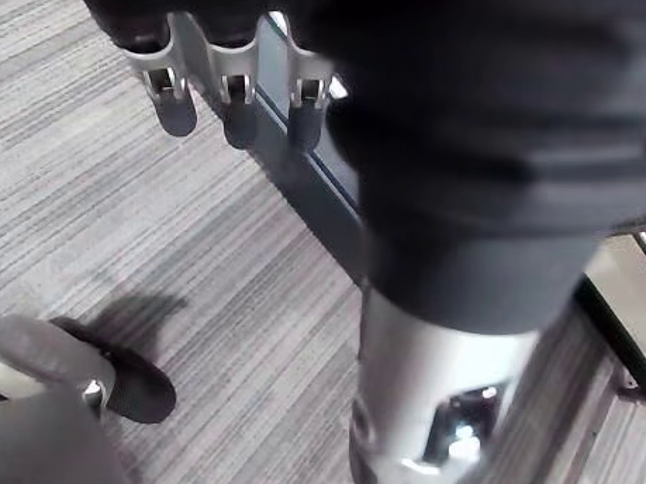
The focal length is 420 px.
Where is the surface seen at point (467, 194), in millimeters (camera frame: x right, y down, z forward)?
(22, -7, 67)

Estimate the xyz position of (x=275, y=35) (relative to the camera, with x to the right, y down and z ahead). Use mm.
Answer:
(-62, -265, 549)

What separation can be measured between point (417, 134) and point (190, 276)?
21.61 inches

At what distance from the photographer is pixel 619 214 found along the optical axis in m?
0.071

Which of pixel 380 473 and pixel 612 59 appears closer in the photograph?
pixel 612 59

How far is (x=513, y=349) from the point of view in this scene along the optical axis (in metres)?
0.086

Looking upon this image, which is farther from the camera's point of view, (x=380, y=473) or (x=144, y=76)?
(x=144, y=76)

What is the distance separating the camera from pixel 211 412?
556mm

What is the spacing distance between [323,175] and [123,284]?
0.962ft

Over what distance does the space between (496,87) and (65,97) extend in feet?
2.064

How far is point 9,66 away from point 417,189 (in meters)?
0.650

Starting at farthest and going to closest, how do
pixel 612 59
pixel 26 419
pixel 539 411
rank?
pixel 539 411
pixel 26 419
pixel 612 59

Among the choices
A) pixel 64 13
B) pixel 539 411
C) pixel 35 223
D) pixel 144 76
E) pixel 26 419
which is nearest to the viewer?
pixel 144 76

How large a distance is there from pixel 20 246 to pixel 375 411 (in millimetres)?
546

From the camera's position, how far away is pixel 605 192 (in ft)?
0.221

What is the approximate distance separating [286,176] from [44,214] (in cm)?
31.6

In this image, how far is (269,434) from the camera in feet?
1.917

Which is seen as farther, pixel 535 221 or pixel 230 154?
pixel 230 154

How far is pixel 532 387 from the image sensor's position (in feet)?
2.642

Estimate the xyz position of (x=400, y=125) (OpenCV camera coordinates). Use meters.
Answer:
(0.012, -0.017, 0.066)

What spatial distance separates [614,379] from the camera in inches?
35.85

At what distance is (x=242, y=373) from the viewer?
0.582 m

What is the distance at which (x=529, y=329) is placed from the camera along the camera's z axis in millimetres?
85
